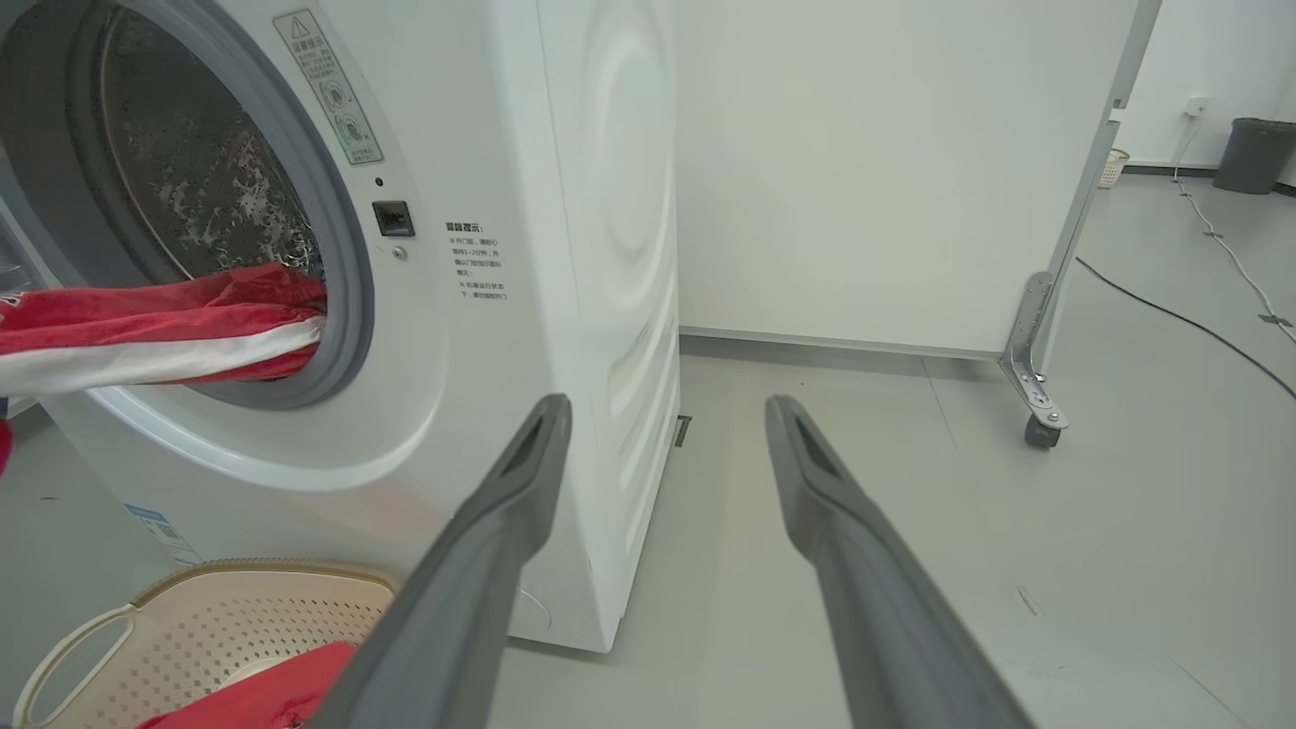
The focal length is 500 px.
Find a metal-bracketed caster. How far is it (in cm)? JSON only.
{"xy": [1046, 423], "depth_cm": 74.6}
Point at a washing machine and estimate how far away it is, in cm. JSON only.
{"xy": [407, 145], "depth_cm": 26.0}
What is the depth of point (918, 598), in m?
0.065
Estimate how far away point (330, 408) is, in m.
0.415
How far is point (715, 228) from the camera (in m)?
0.874
